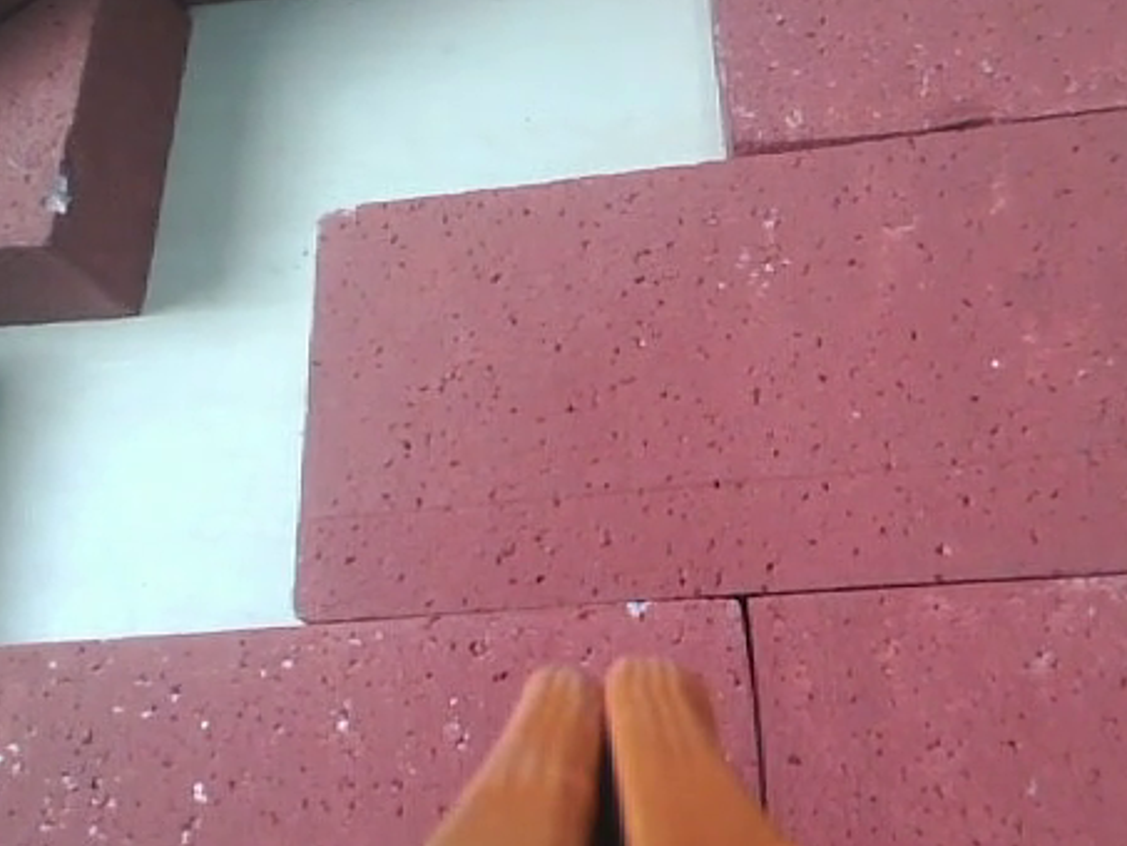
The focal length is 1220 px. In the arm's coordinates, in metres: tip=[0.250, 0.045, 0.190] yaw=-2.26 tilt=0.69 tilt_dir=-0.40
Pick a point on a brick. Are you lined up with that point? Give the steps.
Brick: at (976, 352)
Where the gripper would land if it went straight down: (760, 793)
Error right in the image ~ 0.053 m
Error up in the image ~ 0.103 m
Image right, in the arm's axes = (cos(yaw), sin(yaw)) = (cos(-2.26), sin(-2.26)) = (-0.636, -0.772)
Image up, in the arm's axes = (-sin(yaw), cos(yaw)) = (0.772, -0.636)
Move = error right * image right + error up * image up = 0.053 * (-0.636, -0.772) + 0.103 * (0.772, -0.636) = (0.046, -0.106) m
Target = tip + move = (0.250, 0.045) + (0.046, -0.106) = (0.296, -0.061) m
Length of the move = sqrt(0.046**2 + (-0.106)**2) = 0.116 m
Lined up (within 0.02 m)? 0.116 >= 0.02, so no
